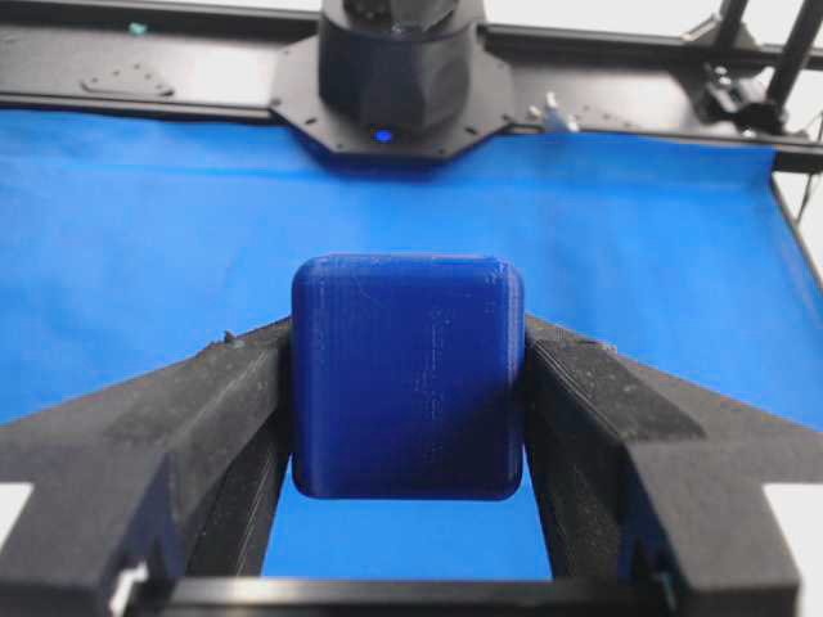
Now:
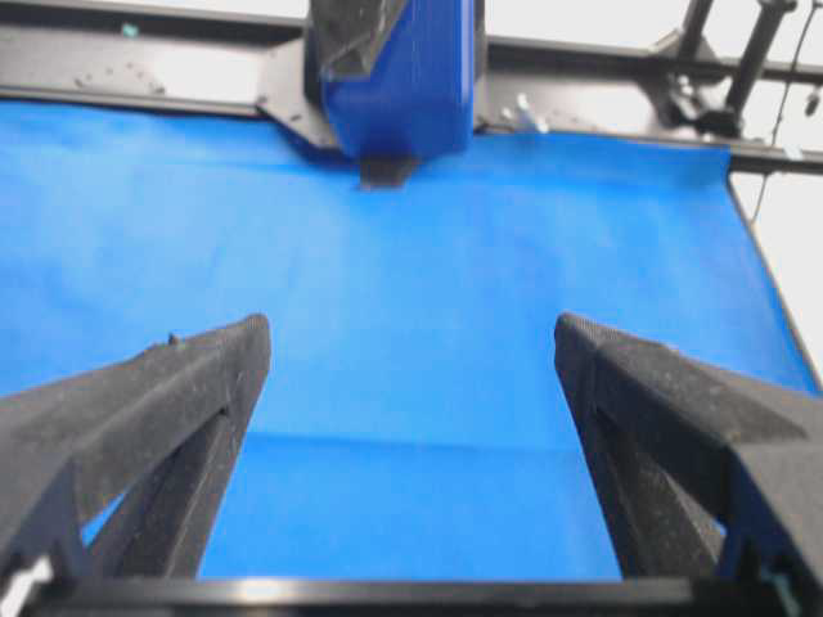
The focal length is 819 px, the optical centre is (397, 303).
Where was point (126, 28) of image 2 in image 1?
[134, 27]
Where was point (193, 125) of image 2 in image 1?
[204, 131]
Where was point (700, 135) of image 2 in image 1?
[740, 131]
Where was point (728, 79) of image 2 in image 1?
[770, 68]
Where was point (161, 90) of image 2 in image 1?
[170, 93]
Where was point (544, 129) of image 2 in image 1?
[574, 127]
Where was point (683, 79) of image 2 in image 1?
[721, 69]
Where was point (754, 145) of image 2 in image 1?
[798, 141]
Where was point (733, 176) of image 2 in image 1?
[777, 176]
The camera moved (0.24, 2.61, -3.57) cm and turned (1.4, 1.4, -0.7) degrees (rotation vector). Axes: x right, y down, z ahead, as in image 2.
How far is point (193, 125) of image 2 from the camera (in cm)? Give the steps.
Same point in image 1: (204, 131)
Lens distortion: small
Without the rotation = (204, 131) rotated by (-1.4, -1.4, 0.7) degrees = (186, 148)
Shift in y = 148 - 125 = 23 px
Pixels from centre = 148 - 303 = -155 px
Depth = (focal length × move down - pixels from centre × move ahead) / shift = (819 × 2.61 - (-155) × (-3.57)) / 23 = (2137.59 - 553.35) / 23 = 1584.24 / 23 = 68.9 cm
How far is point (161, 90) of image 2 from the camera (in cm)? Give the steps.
Same point in image 1: (170, 93)
Lens distortion: small
Without the rotation = (170, 93) rotated by (-1.4, -1.4, 0.7) degrees = (152, 110)
Shift in y = 110 - 90 = 20 px
Pixels from centre = 110 - 303 = -193 px
Depth = (focal length × move down - pixels from centre × move ahead) / shift = (819 × 2.61 - (-193) × (-3.57)) / 20 = (2137.59 - 689.01) / 20 = 1448.58 / 20 = 72.4 cm
